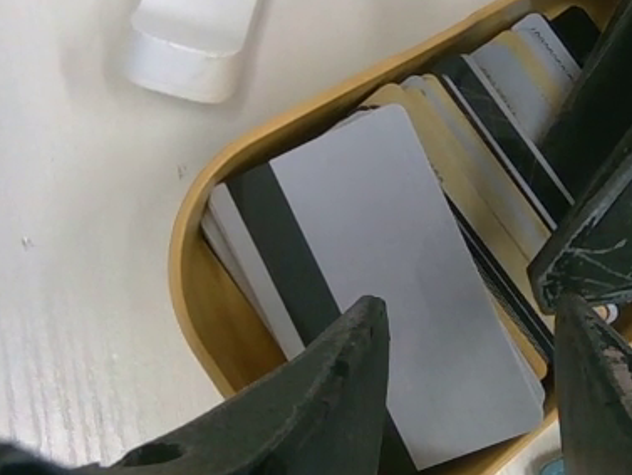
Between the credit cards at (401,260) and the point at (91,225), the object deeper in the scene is the point at (91,225).
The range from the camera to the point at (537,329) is 18.3 centimeters.
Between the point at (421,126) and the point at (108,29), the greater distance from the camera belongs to the point at (108,29).
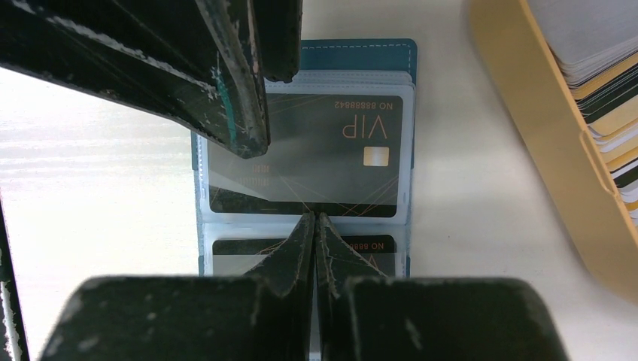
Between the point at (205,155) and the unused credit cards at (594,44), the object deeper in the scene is the point at (205,155).
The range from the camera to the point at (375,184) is 14.5 centimeters.
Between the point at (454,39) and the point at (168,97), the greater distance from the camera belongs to the point at (454,39).
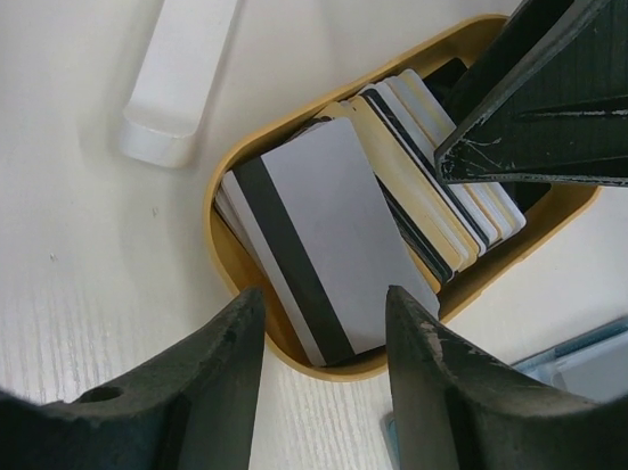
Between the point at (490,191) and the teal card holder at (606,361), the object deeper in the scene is the teal card holder at (606,361).
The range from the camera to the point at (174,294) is 21.0 centimeters.
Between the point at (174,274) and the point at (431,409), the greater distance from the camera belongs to the point at (174,274).
